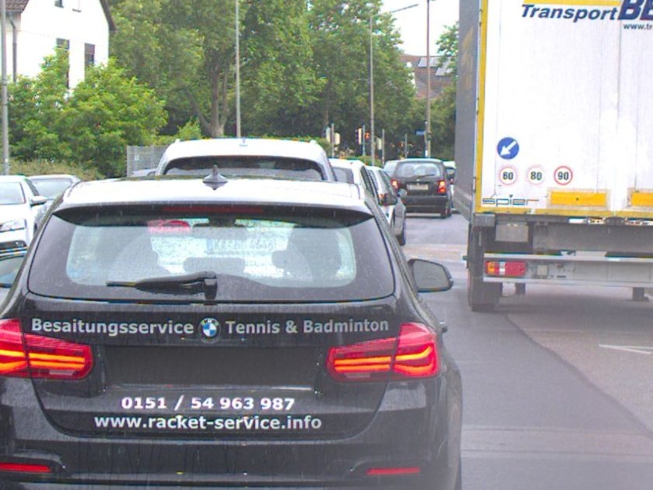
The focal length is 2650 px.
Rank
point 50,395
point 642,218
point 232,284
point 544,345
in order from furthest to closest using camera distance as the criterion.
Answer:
point 642,218 → point 544,345 → point 232,284 → point 50,395

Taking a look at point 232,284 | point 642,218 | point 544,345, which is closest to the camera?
point 232,284

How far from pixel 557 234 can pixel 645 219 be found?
2.61 ft

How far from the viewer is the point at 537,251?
23937 mm

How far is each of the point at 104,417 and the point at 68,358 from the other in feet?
0.76

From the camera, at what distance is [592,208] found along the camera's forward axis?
23.8 metres

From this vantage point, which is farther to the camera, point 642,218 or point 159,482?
point 642,218

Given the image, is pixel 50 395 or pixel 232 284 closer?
pixel 50 395

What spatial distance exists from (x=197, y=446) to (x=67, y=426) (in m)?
0.42

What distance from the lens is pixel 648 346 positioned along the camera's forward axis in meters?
22.1

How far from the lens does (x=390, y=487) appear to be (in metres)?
8.60

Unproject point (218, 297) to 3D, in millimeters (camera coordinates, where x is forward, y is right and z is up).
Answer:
(8640, -353, -168)

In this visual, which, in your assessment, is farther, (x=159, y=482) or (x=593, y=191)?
(x=593, y=191)

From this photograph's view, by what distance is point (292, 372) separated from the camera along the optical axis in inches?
341

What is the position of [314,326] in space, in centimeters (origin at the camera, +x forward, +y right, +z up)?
(860, -4, -26)

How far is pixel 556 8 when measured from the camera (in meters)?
23.7

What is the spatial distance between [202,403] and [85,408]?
407 mm

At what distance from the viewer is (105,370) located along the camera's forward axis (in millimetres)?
8649

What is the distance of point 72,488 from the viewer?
840cm

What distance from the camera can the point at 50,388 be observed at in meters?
8.61

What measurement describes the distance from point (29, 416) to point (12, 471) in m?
0.19

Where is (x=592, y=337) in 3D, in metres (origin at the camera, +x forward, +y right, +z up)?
(23.44, 2.34, -0.80)

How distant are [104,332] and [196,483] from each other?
22.5 inches
